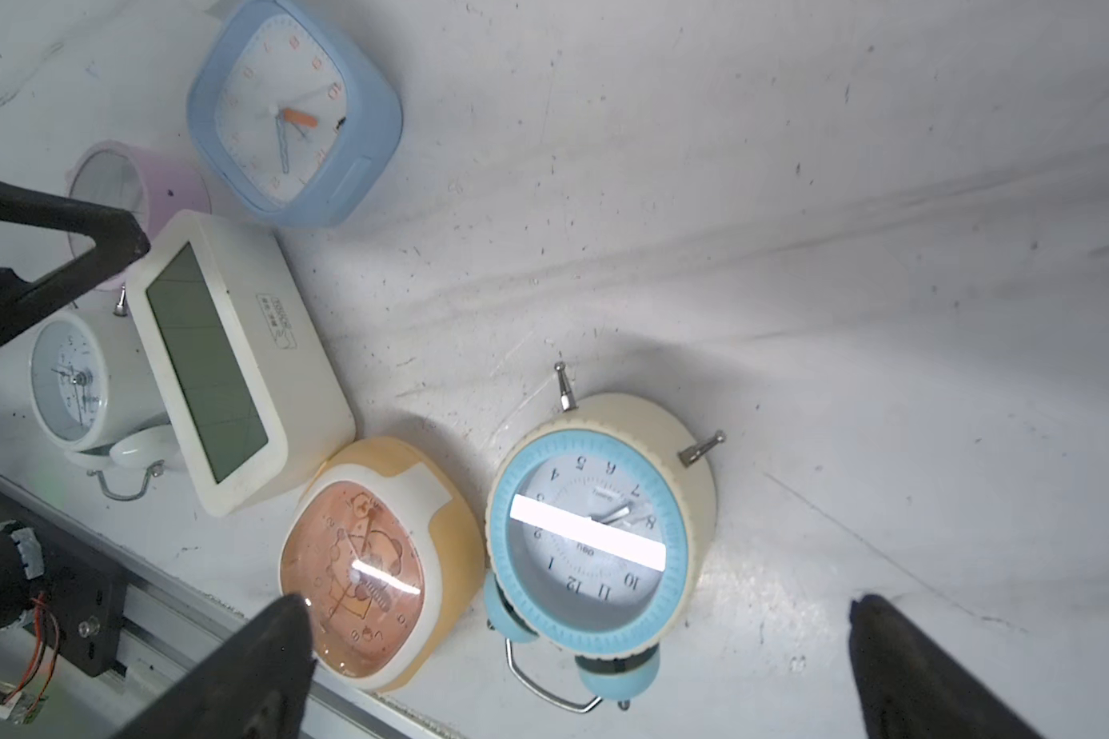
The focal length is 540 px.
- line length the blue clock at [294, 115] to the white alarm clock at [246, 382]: 125mm.
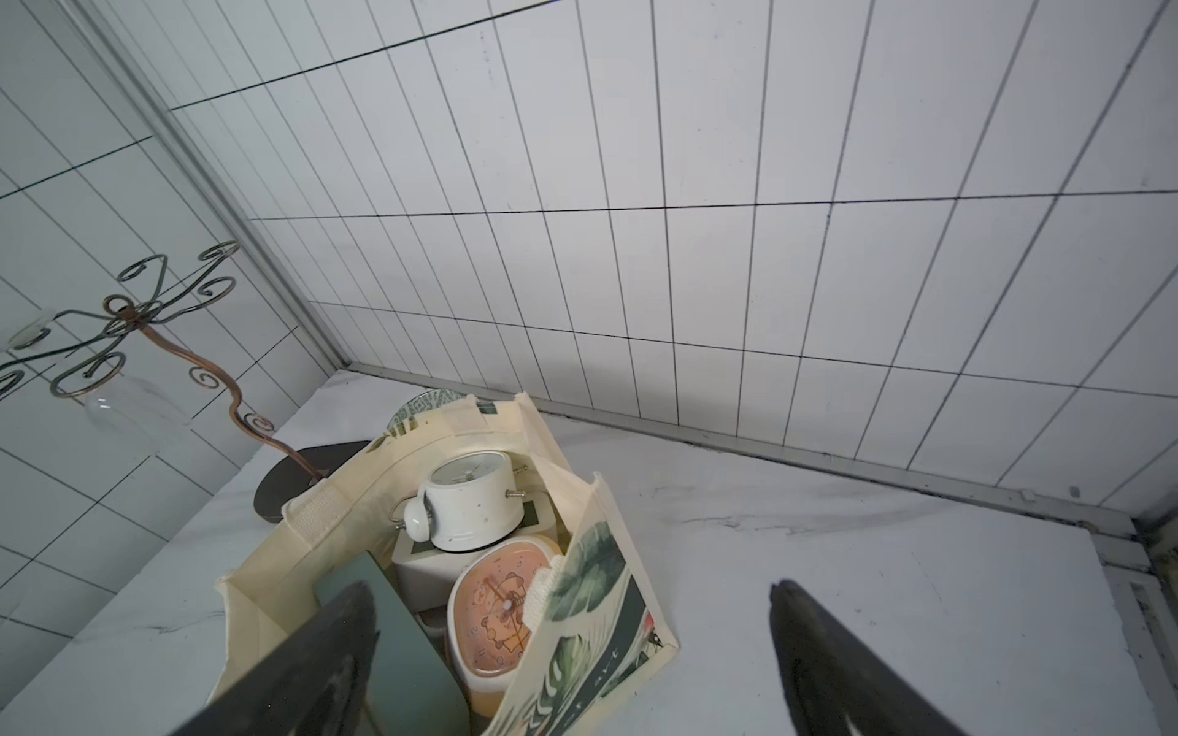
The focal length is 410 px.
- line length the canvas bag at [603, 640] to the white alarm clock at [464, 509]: 136mm.
